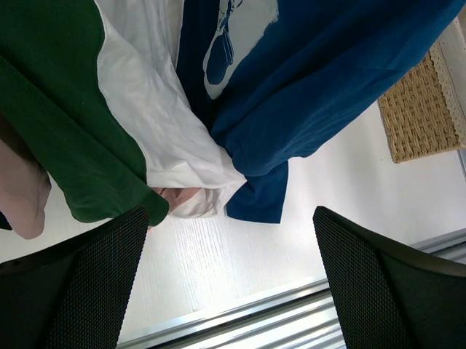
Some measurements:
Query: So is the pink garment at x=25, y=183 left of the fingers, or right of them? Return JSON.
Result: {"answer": "left"}
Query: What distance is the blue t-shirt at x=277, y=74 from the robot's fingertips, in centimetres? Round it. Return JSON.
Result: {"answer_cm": 16}
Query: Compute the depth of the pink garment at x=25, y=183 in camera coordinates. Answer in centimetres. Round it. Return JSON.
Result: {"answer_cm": 19}
